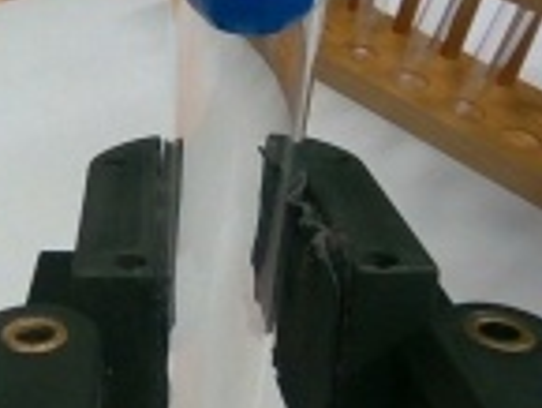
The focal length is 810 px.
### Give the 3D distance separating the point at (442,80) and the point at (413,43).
3.2 cm

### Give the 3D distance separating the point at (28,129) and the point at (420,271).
29.7 cm

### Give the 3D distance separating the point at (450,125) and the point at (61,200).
18.0 cm

